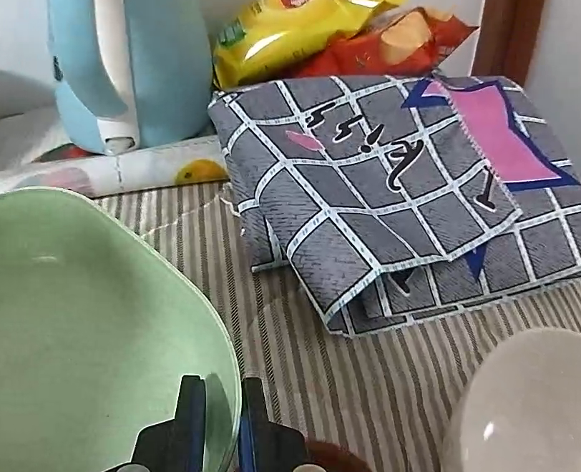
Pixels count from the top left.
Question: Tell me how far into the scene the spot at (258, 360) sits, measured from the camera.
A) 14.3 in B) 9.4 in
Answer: B)

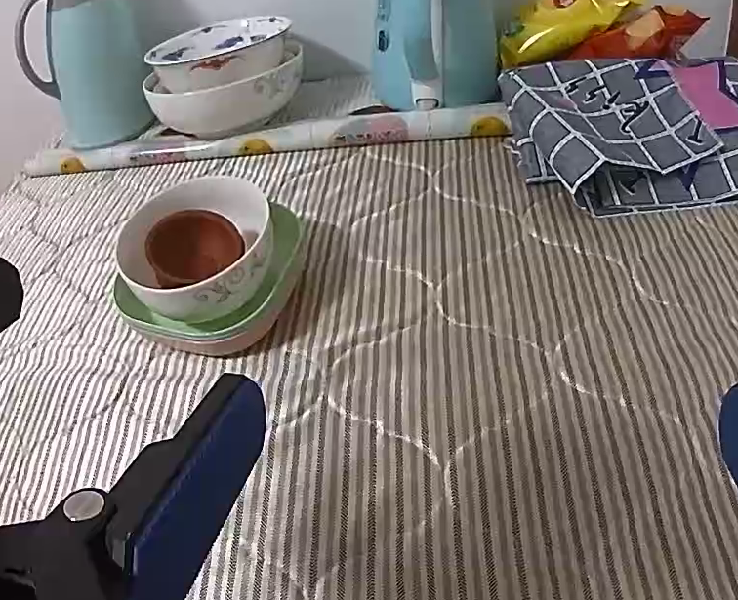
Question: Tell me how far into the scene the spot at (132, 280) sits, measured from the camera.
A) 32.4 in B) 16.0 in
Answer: B)

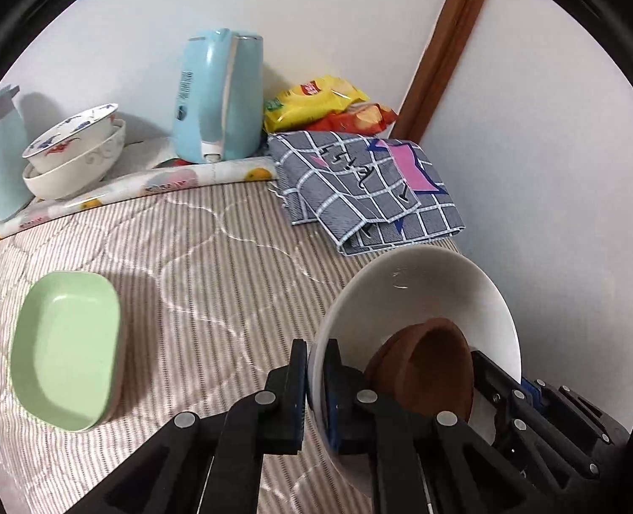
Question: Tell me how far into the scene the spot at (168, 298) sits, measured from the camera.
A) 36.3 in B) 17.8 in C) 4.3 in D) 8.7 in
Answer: D)

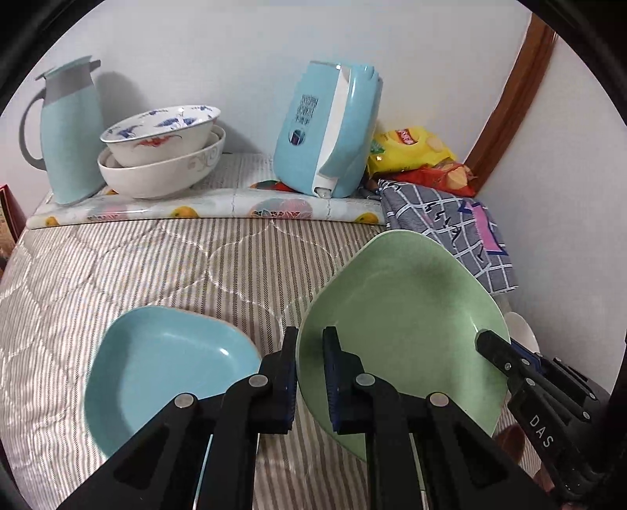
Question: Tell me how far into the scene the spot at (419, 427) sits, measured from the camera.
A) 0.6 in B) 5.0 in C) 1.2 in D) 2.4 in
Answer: D)

